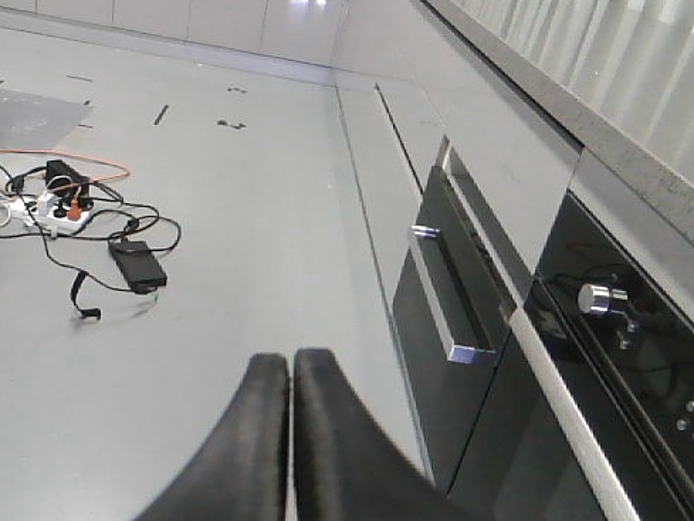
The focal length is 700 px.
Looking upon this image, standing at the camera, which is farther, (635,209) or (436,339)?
(436,339)

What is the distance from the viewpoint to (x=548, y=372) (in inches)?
32.97

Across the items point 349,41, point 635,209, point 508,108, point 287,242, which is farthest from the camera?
point 349,41

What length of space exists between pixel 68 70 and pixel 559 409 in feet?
9.97

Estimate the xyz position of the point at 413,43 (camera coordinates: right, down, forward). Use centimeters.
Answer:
(18.1, -59.1, 190.2)

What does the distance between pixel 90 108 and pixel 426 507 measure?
3013mm

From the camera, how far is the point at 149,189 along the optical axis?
2.28 metres

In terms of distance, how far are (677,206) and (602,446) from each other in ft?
0.81

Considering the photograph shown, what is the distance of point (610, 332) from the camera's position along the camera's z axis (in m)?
0.77

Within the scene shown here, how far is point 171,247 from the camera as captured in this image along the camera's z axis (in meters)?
1.98

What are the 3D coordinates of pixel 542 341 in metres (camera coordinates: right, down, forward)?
(0.235, 0.097, 0.882)

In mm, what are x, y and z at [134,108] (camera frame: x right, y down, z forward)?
(-913, -652, 2921)

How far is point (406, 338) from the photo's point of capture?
62.67 inches

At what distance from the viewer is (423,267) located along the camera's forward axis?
1378mm

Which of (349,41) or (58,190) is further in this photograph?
(349,41)

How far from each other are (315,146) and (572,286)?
220.3cm

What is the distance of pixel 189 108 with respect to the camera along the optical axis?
306.6 centimetres

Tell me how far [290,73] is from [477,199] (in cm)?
283.9

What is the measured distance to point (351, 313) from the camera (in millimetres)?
1887

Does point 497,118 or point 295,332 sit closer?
point 497,118

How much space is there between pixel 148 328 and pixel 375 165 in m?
0.96

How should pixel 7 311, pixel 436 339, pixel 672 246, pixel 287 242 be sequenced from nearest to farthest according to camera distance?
pixel 672 246 → pixel 436 339 → pixel 7 311 → pixel 287 242

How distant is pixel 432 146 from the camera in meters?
1.58
